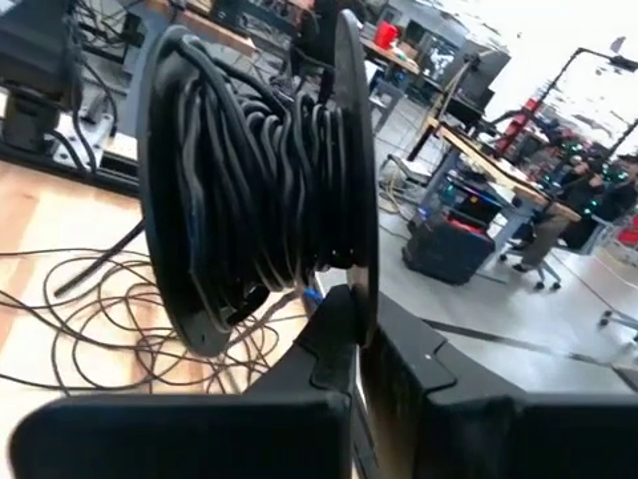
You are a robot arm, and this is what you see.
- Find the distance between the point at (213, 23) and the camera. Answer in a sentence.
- That's 177.8 cm.
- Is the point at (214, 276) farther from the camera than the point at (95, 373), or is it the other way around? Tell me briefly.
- The point at (95, 373).
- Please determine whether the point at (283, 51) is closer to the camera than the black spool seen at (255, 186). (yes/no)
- No
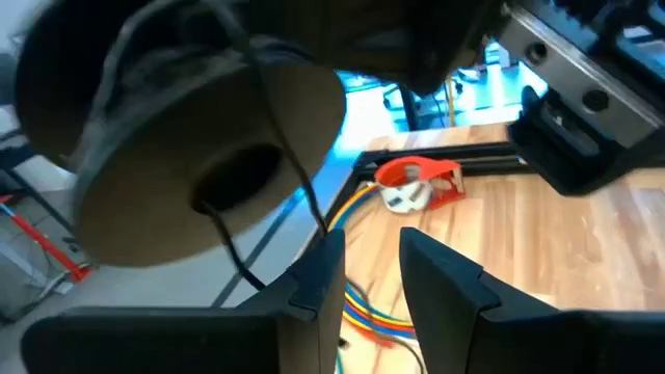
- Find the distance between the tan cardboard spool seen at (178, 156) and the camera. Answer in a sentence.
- That's 6.0 cm.
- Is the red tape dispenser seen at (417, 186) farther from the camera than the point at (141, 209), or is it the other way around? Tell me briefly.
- The red tape dispenser seen at (417, 186).
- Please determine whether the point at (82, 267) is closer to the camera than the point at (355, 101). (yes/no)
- Yes
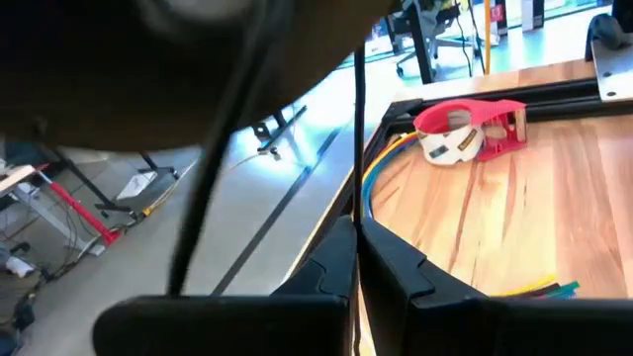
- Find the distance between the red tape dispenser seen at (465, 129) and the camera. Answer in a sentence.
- That's 39.7 cm.
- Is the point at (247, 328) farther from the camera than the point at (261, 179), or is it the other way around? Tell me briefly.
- The point at (261, 179).
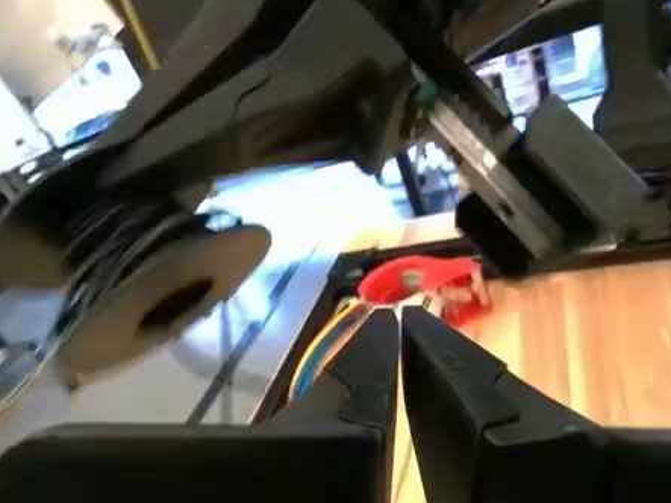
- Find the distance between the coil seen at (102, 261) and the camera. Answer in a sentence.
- That's 11.4 cm.
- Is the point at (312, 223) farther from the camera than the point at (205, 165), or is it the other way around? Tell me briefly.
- The point at (312, 223).
